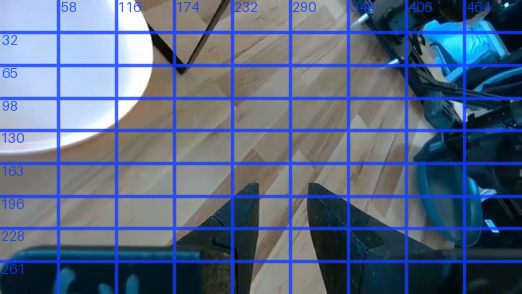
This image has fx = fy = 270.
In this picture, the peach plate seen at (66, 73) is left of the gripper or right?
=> left
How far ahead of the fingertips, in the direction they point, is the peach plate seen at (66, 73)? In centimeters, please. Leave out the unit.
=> 12.4
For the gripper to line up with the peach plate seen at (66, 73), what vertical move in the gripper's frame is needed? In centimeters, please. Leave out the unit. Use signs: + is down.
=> -4.0
